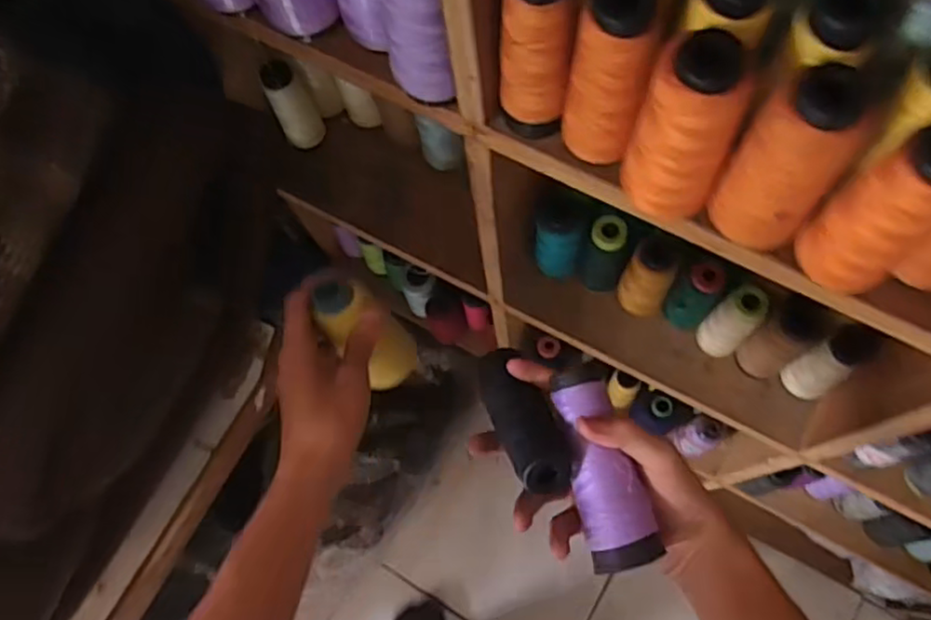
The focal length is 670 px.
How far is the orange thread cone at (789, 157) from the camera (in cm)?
32.9
